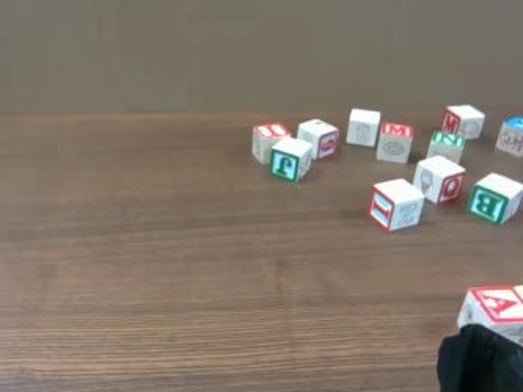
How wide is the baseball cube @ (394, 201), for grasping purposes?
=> Roughly 4.1 cm
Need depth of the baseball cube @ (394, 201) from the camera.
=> Roughly 40.8 cm
